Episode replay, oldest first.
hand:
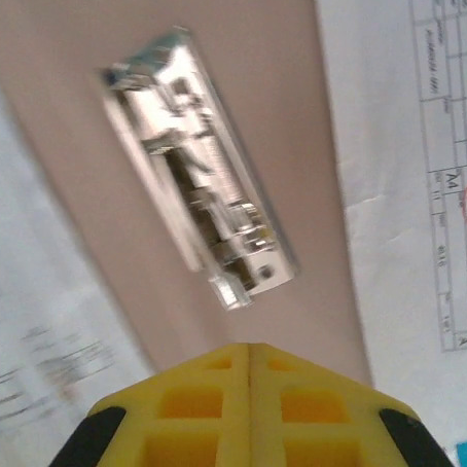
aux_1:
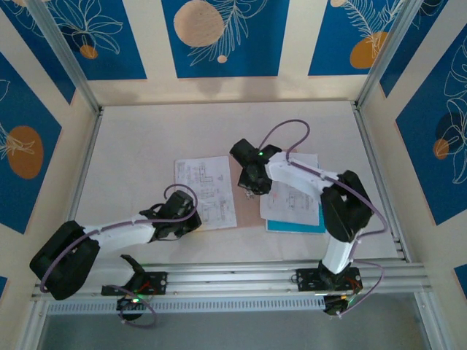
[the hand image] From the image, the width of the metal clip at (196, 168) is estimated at four centimetres.
